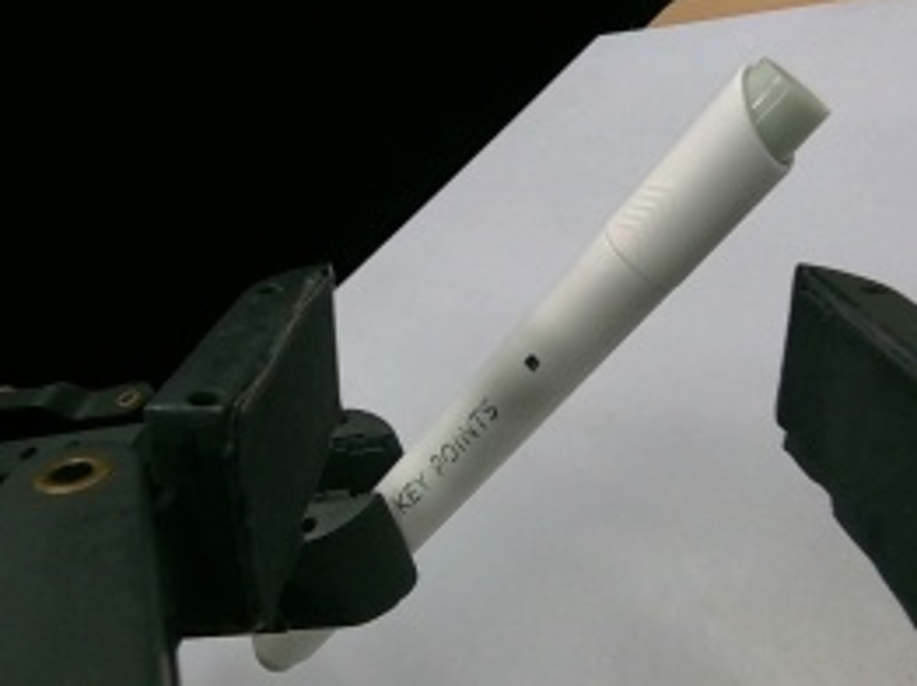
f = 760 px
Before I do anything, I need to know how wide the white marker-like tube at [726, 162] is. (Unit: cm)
1.1
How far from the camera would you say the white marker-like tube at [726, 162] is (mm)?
86
